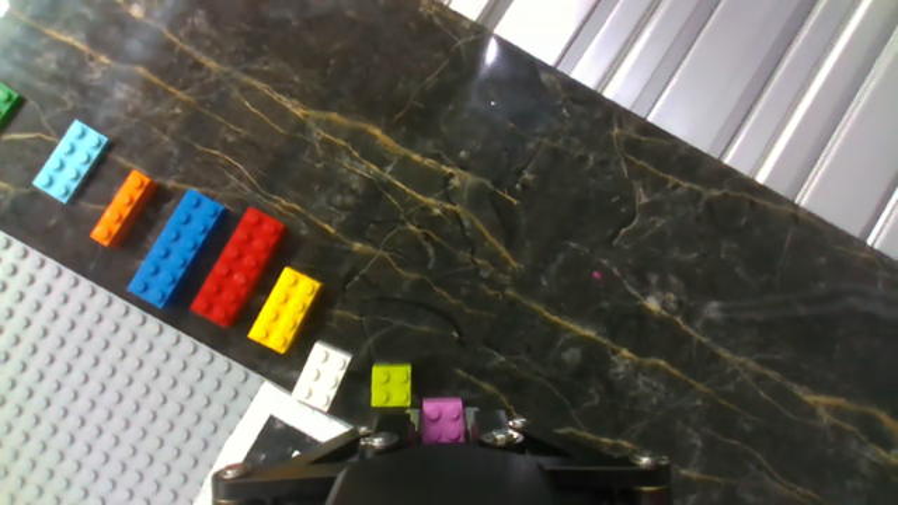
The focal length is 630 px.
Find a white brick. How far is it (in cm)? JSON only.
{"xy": [323, 375], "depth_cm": 26.2}
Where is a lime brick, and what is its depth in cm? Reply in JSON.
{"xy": [390, 385], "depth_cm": 26.3}
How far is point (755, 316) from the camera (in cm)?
28.5
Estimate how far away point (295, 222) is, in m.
0.273
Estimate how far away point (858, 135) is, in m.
0.295
